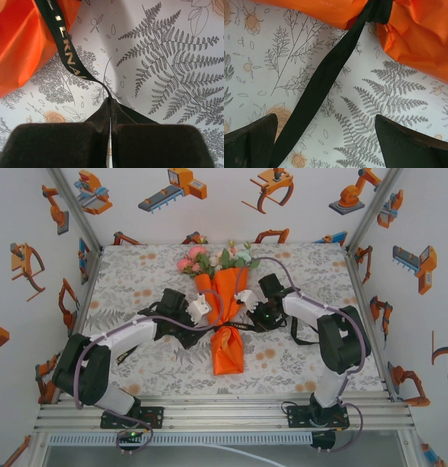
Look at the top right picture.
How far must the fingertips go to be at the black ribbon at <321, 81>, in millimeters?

About 46 millimeters from the black ribbon at <321, 81>.

